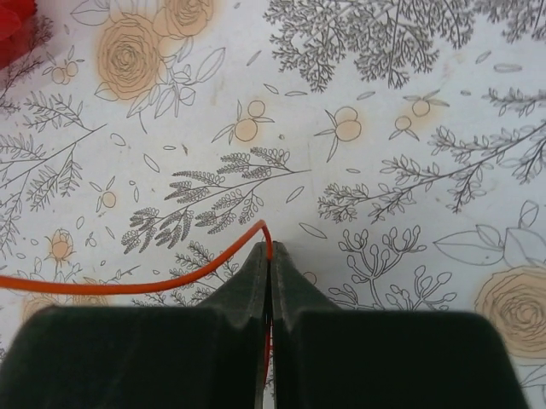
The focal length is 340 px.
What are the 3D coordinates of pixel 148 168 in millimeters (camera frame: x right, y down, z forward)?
(-66, -21, 177)

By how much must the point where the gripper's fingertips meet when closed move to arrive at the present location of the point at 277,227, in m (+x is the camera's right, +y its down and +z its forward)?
(0.003, -0.010, 0.010)

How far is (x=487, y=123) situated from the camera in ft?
0.428

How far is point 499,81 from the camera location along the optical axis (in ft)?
0.419

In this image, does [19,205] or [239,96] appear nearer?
[239,96]

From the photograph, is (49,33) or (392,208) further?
(49,33)

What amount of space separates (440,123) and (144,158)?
14.3 cm

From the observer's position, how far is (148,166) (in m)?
0.177

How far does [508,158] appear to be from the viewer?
12.9 centimetres

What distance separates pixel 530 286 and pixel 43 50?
270mm

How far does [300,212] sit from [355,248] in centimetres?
2.9

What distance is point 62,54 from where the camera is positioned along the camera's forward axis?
0.186m

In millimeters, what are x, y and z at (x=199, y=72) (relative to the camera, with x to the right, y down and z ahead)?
(-36, -66, 164)

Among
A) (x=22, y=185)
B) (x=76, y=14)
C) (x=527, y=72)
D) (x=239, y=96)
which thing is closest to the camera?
(x=527, y=72)

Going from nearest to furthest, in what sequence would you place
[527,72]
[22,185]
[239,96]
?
[527,72], [239,96], [22,185]

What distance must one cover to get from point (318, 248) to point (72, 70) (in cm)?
16.7

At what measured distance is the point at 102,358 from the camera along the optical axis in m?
0.031

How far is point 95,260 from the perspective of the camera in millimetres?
193

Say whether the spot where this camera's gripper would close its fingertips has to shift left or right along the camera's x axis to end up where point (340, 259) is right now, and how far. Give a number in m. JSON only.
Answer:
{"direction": "right", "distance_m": 0.032}

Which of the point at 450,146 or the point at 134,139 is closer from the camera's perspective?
the point at 450,146

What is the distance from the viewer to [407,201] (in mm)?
142

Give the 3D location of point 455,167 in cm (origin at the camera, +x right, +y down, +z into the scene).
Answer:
(7.4, -1.7, 13.5)

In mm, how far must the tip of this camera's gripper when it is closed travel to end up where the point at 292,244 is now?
14

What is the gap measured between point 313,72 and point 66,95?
0.462 feet

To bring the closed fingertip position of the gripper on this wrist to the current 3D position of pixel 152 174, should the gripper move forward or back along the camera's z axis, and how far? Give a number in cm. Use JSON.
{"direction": "forward", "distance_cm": 2.7}

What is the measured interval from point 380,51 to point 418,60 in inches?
0.61

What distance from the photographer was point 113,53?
6.96 inches
